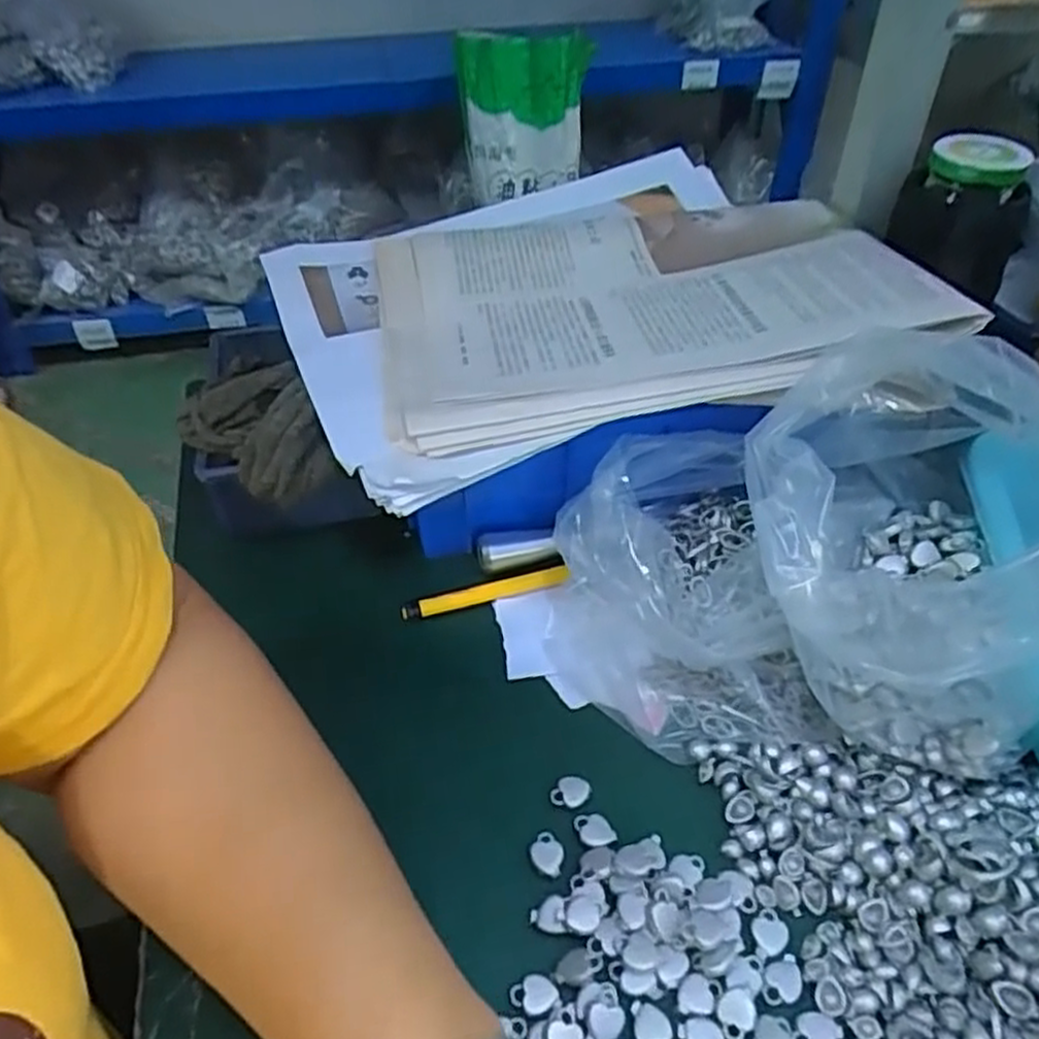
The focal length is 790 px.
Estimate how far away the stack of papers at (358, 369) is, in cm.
43.3
